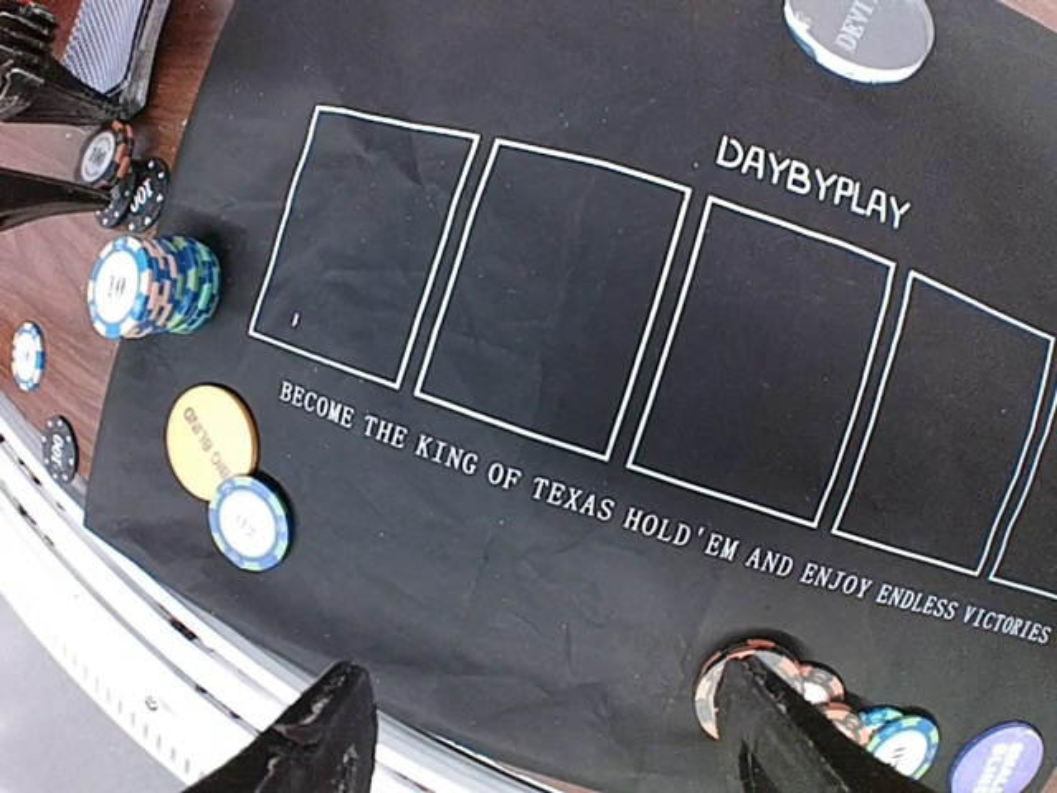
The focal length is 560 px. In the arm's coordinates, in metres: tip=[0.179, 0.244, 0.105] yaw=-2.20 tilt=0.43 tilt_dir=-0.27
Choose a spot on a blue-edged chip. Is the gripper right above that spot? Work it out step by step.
Blue-edged chip: at (250, 521)
Where the gripper would land: (588, 549)
Offset right in the picture: about -0.133 m
Offset up in the picture: about 0.005 m
Picture right, in the arm's axes = (cos(yaw), sin(yaw)) = (cos(-2.20), sin(-2.20)) = (-0.589, -0.808)
Picture up, in the arm's axes = (-sin(yaw), cos(yaw)) = (0.808, -0.589)
Move = offset right * picture right + offset up * picture up = -0.133 * (-0.589, -0.808) + 0.005 * (0.808, -0.589) = (0.082, 0.105) m
New position = tip + move = (0.179, 0.244) + (0.082, 0.105) = (0.261, 0.349) m
Length of the move = sqrt(0.082^2 + 0.105^2) = 0.133 m
Lined up (within 0.02 m)? 0.133 >= 0.02, so no
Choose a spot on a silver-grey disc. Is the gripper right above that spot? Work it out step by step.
Silver-grey disc: at (859, 30)
Where the gripper would land: (588, 549)
Offset right in the picture: about 0.112 m
Offset up in the picture: about 0.186 m
Picture right, in the arm's axes = (cos(yaw), sin(yaw)) = (cos(-2.20), sin(-2.20)) = (-0.589, -0.808)
Picture up, in the arm's axes = (-sin(yaw), cos(yaw)) = (0.808, -0.589)
Move = offset right * picture right + offset up * picture up = 0.112 * (-0.589, -0.808) + 0.186 * (0.808, -0.589) = (0.084, -0.200) m
New position = tip + move = (0.179, 0.244) + (0.084, -0.200) = (0.263, 0.044) m
Length of the move = sqrt(0.084^2 + (-0.200)^2) = 0.217 m
Lined up (within 0.02 m)? 0.217 >= 0.02, so no
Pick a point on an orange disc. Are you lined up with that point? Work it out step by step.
Orange disc: at (212, 440)
Where the gripper would land: (588, 549)
Offset right in the picture: about -0.152 m
Offset up in the picture: about 0.037 m
Picture right, in the arm's axes = (cos(yaw), sin(yaw)) = (cos(-2.20), sin(-2.20)) = (-0.589, -0.808)
Picture up, in the arm's axes = (-sin(yaw), cos(yaw)) = (0.808, -0.589)
Move = offset right * picture right + offset up * picture up = -0.152 * (-0.589, -0.808) + 0.037 * (0.808, -0.589) = (0.119, 0.101) m
New position = tip + move = (0.179, 0.244) + (0.119, 0.101) = (0.298, 0.345) m
Length of the move = sqrt(0.119^2 + 0.101^2) = 0.156 m
Lined up (within 0.02 m)? 0.156 >= 0.02, so no
